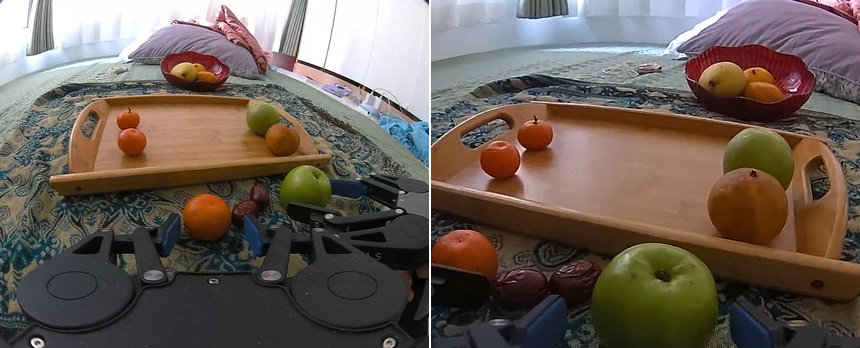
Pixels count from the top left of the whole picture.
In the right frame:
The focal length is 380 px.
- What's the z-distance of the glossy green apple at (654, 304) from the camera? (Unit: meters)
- approx. 0.138 m
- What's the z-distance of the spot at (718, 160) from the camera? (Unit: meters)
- approx. 0.355 m
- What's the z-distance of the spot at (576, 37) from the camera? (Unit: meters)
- approx. 1.834 m
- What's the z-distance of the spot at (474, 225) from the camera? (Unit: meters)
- approx. 0.254 m
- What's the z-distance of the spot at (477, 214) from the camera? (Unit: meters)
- approx. 0.251 m
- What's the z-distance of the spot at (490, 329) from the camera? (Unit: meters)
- approx. 0.083 m
